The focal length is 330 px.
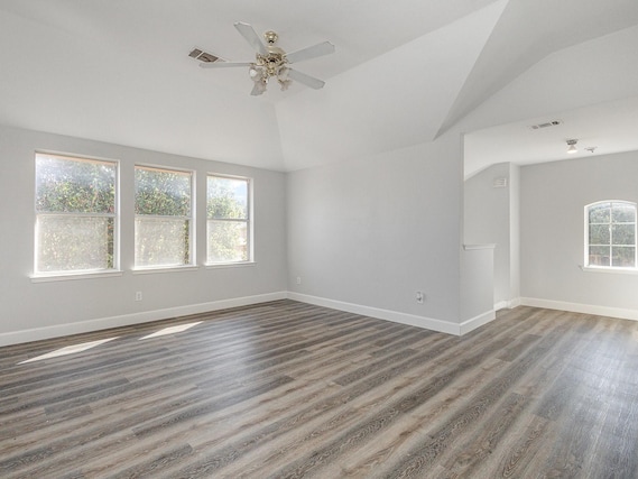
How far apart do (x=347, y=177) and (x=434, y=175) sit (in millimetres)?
1555

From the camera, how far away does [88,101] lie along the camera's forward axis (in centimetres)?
380

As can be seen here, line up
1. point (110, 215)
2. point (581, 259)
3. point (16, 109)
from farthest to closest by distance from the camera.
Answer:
point (581, 259) → point (110, 215) → point (16, 109)

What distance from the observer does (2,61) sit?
314 cm

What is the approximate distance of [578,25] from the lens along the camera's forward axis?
10.1 ft

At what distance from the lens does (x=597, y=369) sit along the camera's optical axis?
132 inches

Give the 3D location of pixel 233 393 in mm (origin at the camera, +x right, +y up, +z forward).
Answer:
(-704, -1261, 2718)

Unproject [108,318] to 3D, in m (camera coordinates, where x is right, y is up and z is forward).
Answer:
(-2.91, -1.08, 4.48)

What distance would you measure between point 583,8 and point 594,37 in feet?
1.89

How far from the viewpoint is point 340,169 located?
576cm

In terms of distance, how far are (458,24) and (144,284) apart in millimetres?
4967

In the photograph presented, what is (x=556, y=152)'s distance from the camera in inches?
208

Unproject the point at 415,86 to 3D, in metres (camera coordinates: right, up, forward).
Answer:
(1.10, 1.74, 3.88)

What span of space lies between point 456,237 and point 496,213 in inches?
86.4

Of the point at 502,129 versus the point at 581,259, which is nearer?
the point at 502,129

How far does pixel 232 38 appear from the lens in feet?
10.6

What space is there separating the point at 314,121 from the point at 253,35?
2.51 meters

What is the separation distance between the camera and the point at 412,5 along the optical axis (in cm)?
284

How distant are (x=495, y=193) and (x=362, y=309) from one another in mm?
3121

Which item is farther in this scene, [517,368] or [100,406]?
[517,368]

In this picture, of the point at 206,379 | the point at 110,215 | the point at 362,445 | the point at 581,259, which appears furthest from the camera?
the point at 581,259

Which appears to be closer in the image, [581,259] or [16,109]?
[16,109]

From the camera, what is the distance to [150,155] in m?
4.92
